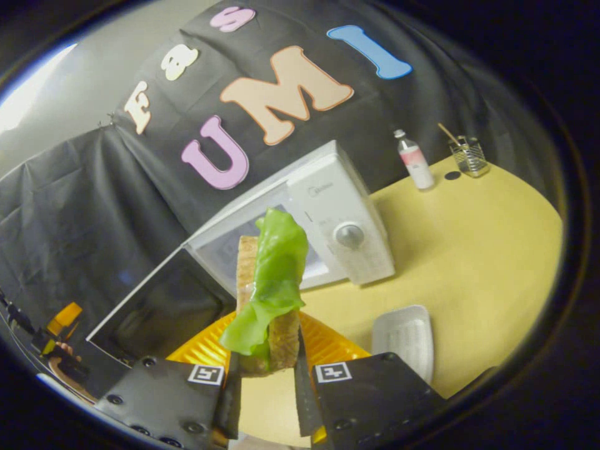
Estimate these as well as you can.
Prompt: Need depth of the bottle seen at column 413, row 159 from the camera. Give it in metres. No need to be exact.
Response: 0.44

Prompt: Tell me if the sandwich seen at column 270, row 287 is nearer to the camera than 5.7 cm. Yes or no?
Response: no

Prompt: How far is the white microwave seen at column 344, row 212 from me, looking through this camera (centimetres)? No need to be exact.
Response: 28

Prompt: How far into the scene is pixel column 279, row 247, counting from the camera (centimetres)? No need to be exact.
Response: 11

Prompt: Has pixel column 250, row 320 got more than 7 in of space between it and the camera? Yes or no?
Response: no

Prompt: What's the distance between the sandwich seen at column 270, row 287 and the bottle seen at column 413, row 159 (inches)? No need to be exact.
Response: 20

